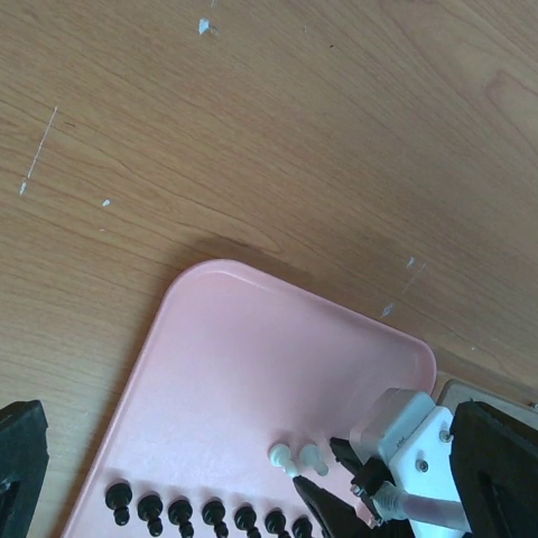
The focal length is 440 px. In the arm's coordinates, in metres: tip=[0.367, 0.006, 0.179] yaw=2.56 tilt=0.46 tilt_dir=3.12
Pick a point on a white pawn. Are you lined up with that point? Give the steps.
White pawn: pixel (280, 456)
Where the gripper would land: (134, 281)
Gap right in the image ≈ 0.088 m
Gap up in the image ≈ -0.127 m
Image right, in the arm's axes = (cos(yaw), sin(yaw)) = (cos(2.56), sin(2.56)) = (-0.836, 0.549)
Image up, in the arm's axes = (-sin(yaw), cos(yaw)) = (-0.549, -0.836)
Move = gap right · image right + gap up · image up = 0.088 · (-0.836, 0.549) + (-0.127) · (-0.549, -0.836) = (-0.004, 0.154) m
Target = tip + move = (0.367, 0.006) + (-0.004, 0.154) = (0.363, 0.160) m
Length of the move = √((-0.004)² + 0.154²) = 0.154 m
Lined up (within 0.02 m)? 0.154 ≥ 0.02, so no
